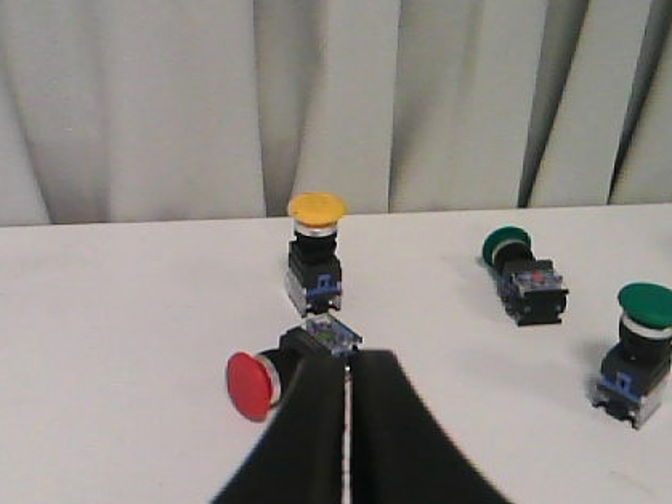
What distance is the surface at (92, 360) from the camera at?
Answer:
50.4 cm
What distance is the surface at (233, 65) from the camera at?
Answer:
58.6 cm
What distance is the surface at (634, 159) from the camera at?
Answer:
68.8 cm
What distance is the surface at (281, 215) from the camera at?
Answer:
68.6 cm
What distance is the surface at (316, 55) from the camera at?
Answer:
58.7 cm
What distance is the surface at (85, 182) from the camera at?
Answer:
64.8 cm
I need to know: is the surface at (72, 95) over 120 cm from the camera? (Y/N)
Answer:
N
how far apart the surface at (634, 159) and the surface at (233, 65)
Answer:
36.2 cm
